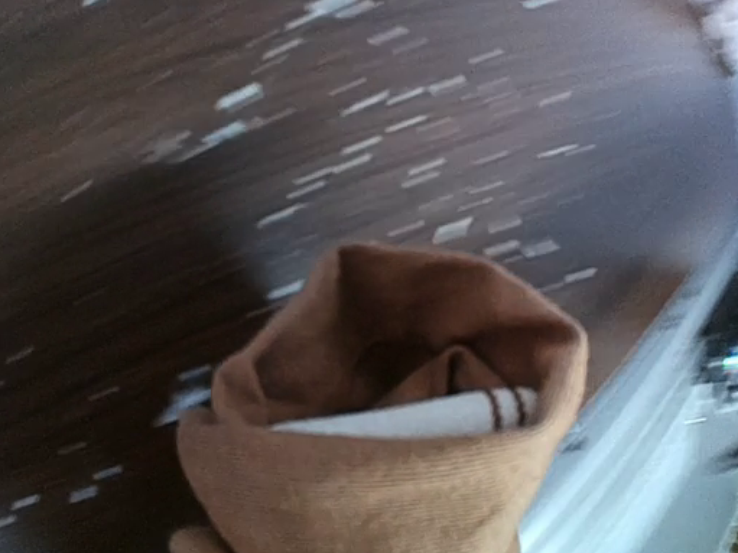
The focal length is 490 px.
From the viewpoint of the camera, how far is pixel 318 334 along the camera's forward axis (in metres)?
0.079

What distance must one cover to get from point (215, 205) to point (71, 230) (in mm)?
33

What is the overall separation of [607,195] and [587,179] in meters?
0.019

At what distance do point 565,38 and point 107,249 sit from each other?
18.7cm

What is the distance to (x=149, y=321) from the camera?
3.85 inches

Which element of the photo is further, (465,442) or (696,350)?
(696,350)

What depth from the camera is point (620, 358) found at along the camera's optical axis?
8.62 inches

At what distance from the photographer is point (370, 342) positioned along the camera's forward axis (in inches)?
3.29

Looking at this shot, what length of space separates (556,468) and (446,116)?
157 millimetres

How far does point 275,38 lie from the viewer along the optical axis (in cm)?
10.8

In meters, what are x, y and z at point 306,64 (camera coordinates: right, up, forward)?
(-0.016, 0.053, 0.114)

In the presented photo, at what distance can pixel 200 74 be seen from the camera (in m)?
0.099

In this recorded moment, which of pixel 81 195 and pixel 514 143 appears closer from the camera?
pixel 81 195

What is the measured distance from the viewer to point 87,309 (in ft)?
0.295

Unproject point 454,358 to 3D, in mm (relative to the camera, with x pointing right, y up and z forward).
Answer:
(14, -13, 76)

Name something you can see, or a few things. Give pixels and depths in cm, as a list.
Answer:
- roll (383, 461): 5.1 cm

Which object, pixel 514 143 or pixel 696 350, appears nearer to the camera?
pixel 514 143

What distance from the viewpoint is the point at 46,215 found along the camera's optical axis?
8.3 centimetres
